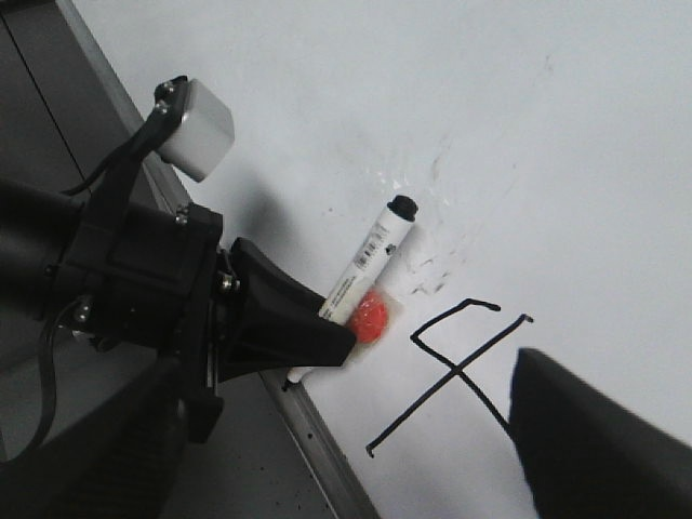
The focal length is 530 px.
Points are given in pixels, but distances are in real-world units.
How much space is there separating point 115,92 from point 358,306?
37.6cm

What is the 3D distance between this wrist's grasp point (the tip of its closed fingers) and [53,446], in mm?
59

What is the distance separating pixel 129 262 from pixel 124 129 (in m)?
0.32

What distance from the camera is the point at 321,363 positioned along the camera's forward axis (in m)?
0.28

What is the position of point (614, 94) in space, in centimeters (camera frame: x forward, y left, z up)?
(23.7, -11.8, 6.8)

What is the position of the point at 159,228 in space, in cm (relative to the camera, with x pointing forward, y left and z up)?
(23.6, 8.5, 0.9)

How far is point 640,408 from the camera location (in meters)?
0.21

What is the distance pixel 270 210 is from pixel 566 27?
206 millimetres

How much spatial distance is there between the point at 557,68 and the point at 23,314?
264 mm

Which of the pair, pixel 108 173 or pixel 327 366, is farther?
pixel 327 366

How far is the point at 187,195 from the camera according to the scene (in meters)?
0.42

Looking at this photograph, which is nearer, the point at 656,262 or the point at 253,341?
the point at 656,262

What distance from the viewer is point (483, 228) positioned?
26.4 cm

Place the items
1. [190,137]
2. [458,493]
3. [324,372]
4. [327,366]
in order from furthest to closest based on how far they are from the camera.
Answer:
[324,372] > [327,366] > [458,493] > [190,137]

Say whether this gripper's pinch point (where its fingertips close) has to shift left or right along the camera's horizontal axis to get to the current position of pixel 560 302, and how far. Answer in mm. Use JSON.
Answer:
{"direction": "right", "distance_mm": 93}

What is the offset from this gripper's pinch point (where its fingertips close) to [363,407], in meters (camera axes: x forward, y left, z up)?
(0.169, -0.007, -0.054)

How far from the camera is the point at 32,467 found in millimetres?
72

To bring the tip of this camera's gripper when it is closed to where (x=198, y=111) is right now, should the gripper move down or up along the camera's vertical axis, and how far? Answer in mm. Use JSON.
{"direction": "up", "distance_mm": 84}

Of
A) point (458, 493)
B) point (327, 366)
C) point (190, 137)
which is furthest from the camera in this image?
point (327, 366)

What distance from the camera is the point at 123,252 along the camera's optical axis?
0.22 m

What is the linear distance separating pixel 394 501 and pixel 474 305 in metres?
0.11

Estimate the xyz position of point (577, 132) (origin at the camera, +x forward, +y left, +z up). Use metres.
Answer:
(0.244, -0.104, 0.053)

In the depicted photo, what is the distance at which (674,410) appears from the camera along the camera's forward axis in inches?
8.04

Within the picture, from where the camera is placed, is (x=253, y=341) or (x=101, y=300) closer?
(x=101, y=300)

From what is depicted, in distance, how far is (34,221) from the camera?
214 mm

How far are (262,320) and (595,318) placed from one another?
14.6 cm

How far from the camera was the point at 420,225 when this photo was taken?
0.939ft
